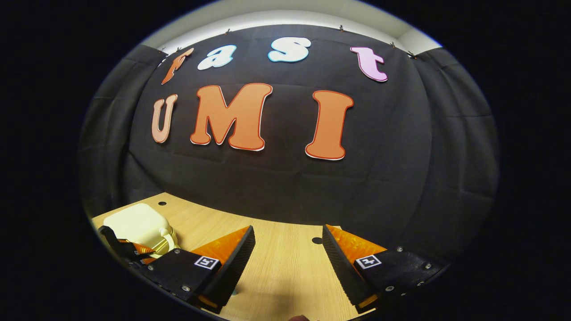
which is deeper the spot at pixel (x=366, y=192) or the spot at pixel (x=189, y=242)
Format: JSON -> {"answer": "spot at pixel (x=366, y=192)"}
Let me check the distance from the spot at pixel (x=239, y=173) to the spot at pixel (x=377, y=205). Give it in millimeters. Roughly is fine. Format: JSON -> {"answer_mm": 645}
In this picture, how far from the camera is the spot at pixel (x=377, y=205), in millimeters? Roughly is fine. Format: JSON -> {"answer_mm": 556}
